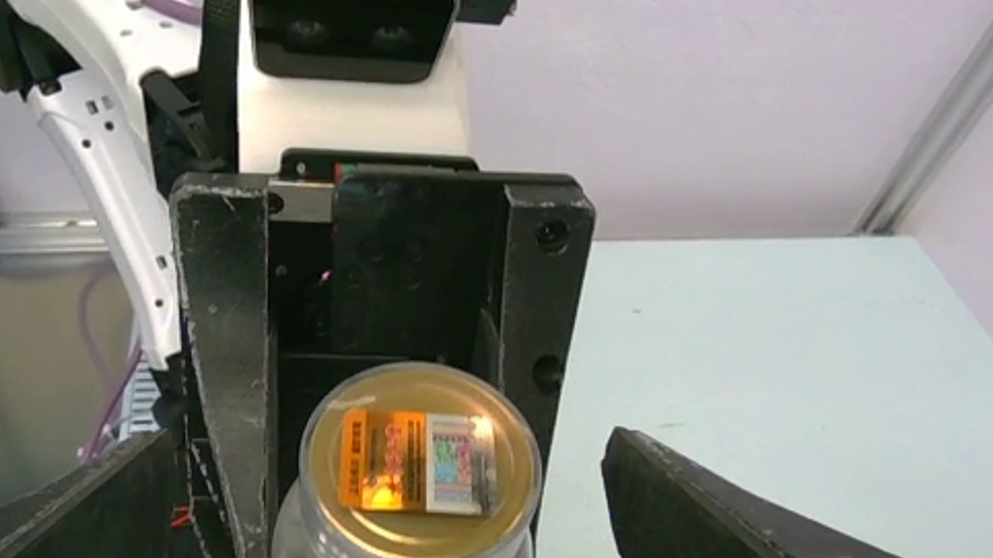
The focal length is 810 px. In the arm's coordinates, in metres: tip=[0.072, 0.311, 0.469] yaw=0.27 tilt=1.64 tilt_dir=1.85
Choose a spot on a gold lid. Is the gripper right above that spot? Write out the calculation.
Gold lid: pixel (406, 540)
Spot straight below the gripper: (387, 442)
Error right in the image ~ 0.003 m
Error up in the image ~ -0.025 m
Image right, in the arm's axes = (cos(yaw), sin(yaw)) = (cos(0.27), sin(0.27)) = (0.964, 0.267)
Image up, in the arm's axes = (-sin(yaw), cos(yaw)) = (-0.267, 0.964)
Move = error right * image right + error up * image up = 0.003 * (0.964, 0.267) + (-0.025) * (-0.267, 0.964) = (0.010, -0.023) m
Target = tip + move = (0.072, 0.311) + (0.010, -0.023) = (0.082, 0.288) m
Length of the move = sqrt(0.010**2 + (-0.023)**2) = 0.025 m
Lined up (within 0.02 m)? 0.025 >= 0.02, so no
